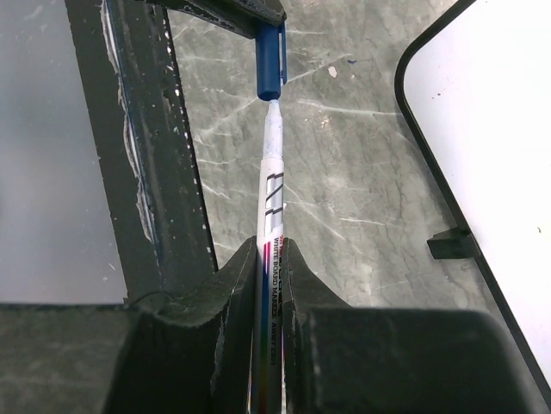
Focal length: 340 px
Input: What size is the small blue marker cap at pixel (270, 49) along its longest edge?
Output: 3 centimeters
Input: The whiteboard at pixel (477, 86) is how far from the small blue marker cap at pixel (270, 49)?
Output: 10 centimeters
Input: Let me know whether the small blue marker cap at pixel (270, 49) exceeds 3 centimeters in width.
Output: no
